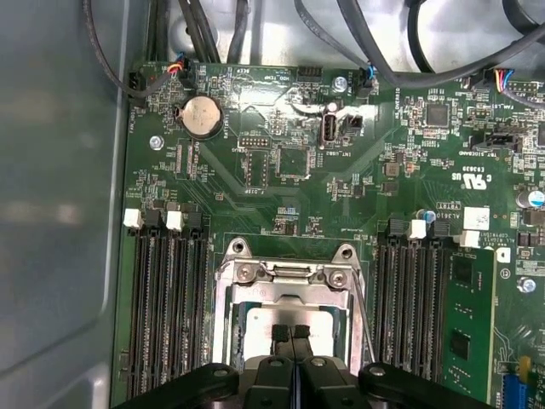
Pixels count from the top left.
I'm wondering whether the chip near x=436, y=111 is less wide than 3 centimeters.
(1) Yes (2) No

(1)

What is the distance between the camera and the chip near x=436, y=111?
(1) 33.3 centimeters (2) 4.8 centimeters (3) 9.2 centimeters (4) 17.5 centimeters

(4)

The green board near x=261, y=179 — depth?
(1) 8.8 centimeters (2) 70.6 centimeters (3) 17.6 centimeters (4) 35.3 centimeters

(3)

